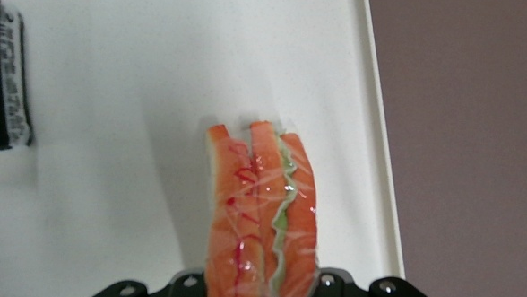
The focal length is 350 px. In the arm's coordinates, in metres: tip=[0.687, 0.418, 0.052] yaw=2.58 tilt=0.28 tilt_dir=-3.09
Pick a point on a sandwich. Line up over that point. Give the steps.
Sandwich: pixel (260, 212)
Where the gripper would land: (269, 250)
Gap right in the picture ≈ -0.006 m
Gap up in the picture ≈ 0.021 m
Picture right, in the arm's axes = (cos(yaw), sin(yaw)) = (cos(2.58), sin(2.58)) = (-0.846, 0.533)
Picture up, in the arm's axes = (-sin(yaw), cos(yaw)) = (-0.533, -0.846)
Move = gap right · picture right + gap up · picture up = -0.006 · (-0.846, 0.533) + 0.021 · (-0.533, -0.846) = (-0.006, -0.021) m
Goal = tip + move = (0.687, 0.418) + (-0.006, -0.021) = (0.681, 0.397) m
Distance to move = √((-0.006)² + (-0.021)²) = 0.022 m
Lined up before the move (within 0.02 m)? 0.022 ≥ 0.02, so no
